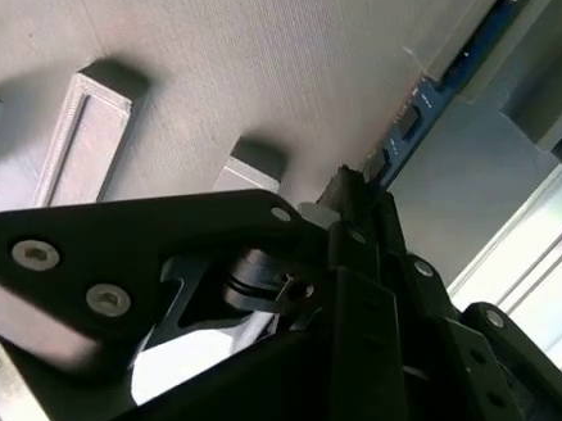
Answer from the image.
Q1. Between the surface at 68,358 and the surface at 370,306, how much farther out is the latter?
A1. 2.4 cm

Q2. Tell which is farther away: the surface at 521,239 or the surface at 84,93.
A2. The surface at 521,239

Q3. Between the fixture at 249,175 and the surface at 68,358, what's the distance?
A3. 9.1 cm

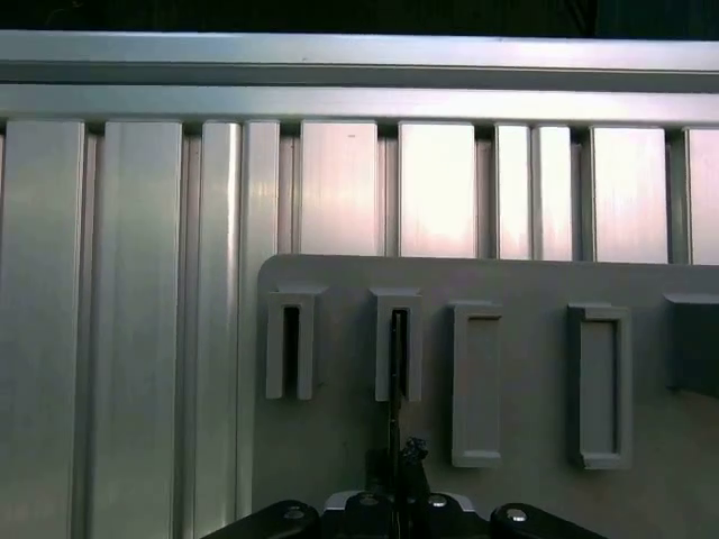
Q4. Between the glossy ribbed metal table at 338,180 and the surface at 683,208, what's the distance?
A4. 14.3 cm

